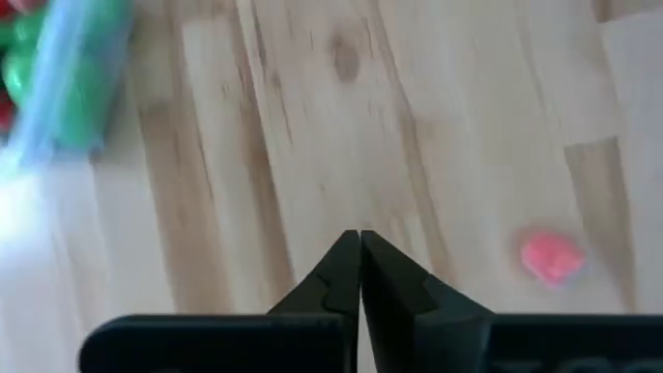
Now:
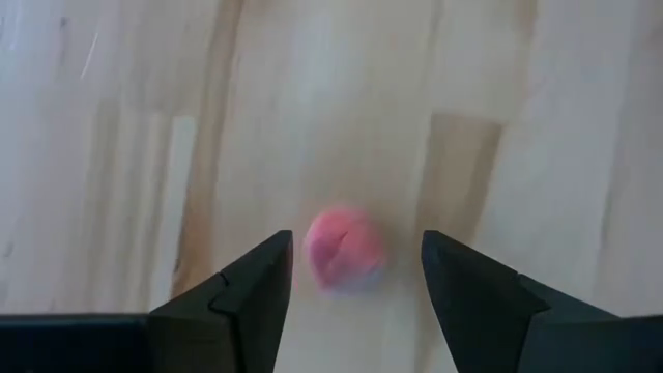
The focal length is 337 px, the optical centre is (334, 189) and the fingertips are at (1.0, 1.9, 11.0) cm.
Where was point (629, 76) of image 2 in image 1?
out of view
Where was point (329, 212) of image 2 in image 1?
[532, 238]
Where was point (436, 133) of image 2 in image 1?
[571, 161]
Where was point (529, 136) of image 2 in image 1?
[641, 137]
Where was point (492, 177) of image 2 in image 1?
[625, 179]
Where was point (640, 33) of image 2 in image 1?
out of view
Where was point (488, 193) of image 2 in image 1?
[627, 190]
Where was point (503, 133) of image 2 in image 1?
[619, 143]
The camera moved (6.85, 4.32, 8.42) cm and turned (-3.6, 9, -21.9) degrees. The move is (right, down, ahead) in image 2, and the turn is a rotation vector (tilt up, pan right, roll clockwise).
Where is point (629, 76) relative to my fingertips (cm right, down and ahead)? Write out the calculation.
Same point in image 1: out of view, so can't triangulate
Depth by eye ≈ 14.6 cm
Right of the camera ≈ 13.0 cm
Down from the camera ≈ -5.0 cm
Offset = (right, down, depth) - fingertips = (13.0, -5.0, 14.6) - (1.0, 1.9, 11.0) = (12.0, -6.9, 3.6) cm
Between the fingers? no
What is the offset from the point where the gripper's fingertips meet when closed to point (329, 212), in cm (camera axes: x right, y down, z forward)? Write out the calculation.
Same point in image 1: (532, 238)
Lens distortion: small
With the camera's turn undone = (532, 238) rotated by (3.6, -9, 21.9) degrees = (440, 269)
Disparity in x = 440 - 329 = 111 px
Pixels from centre = 440 - 334 = 106 px
Depth = (focal length × move right - pixels from centre × move ahead) / disparity = (337 × 6.85 - 106 × 8.42) / 111 = (2308.45 - 892.52) / 111 = 1415.93 / 111 = 12.8 cm
Right of the camera = (x - centre x) × depth / focal length = (329 - 334) × 12.8 / 337 = -0.2 cm
Down from the camera = (y - centre y) × depth / focal length = (212 - 189) × 12.8 / 337 = 0.9 cm
Offset = (right, down, depth) - fingertips = (-0.2, 0.9, 12.8) - (1.0, 1.9, 11.0) = (-1.2, -1.0, 1.8) cm
Between the fingers? no
